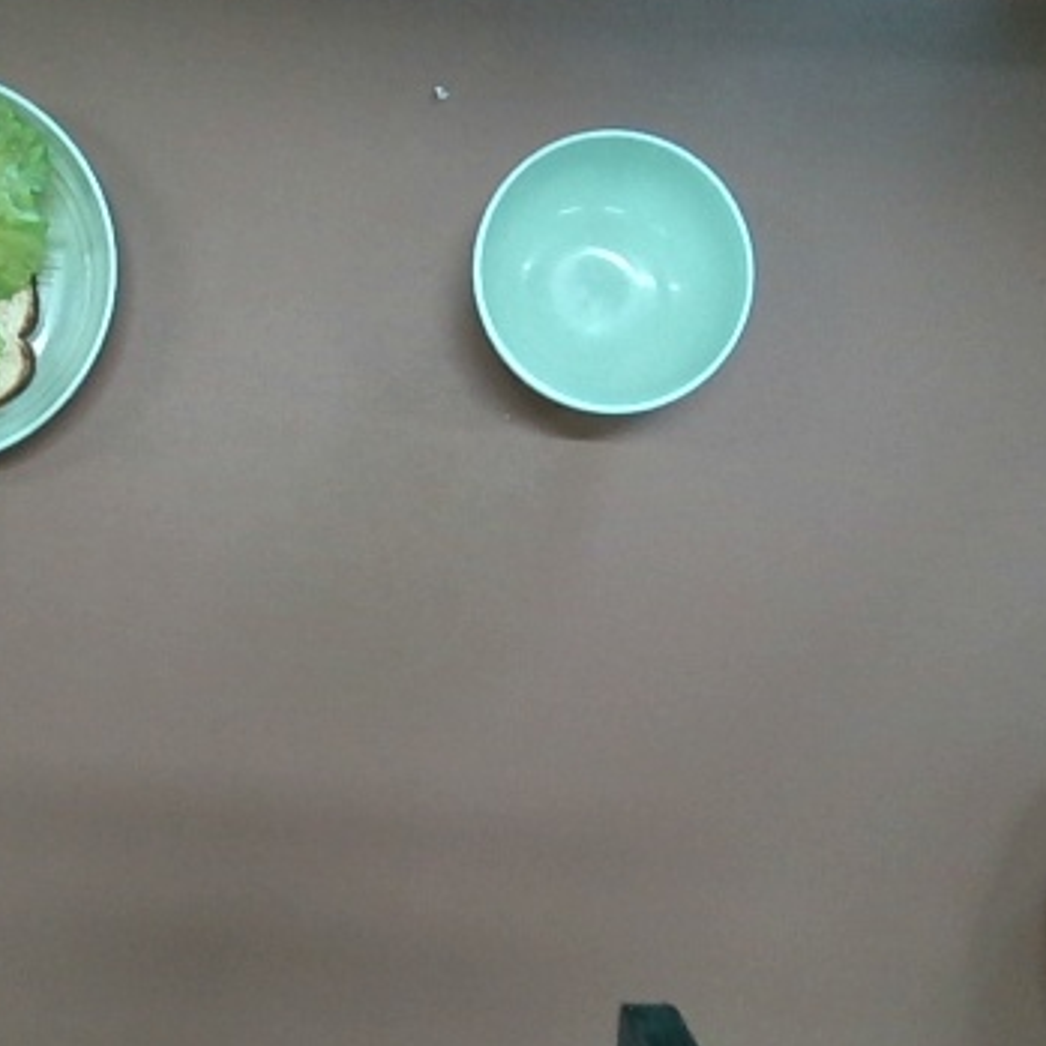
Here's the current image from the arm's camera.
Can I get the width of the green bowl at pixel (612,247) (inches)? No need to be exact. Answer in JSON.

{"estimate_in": 5}

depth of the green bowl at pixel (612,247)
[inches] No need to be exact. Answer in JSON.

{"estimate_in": 23}

